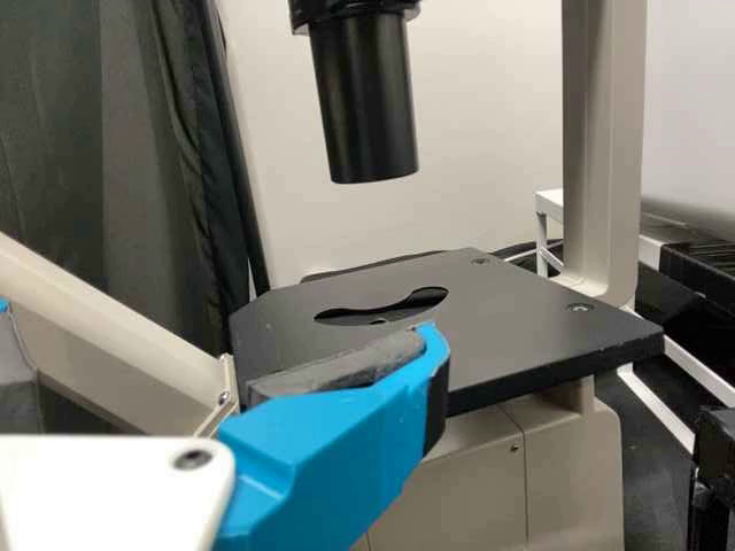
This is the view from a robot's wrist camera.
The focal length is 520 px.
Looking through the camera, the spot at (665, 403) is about 46.7 cm away.
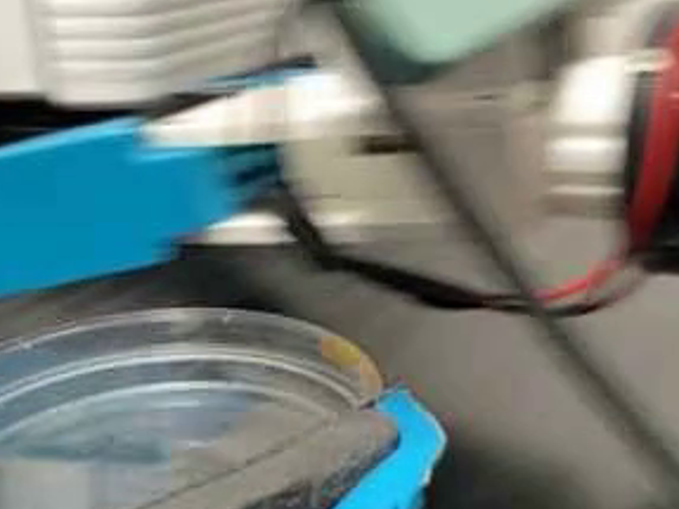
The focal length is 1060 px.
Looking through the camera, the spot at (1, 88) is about 42.1 cm away.
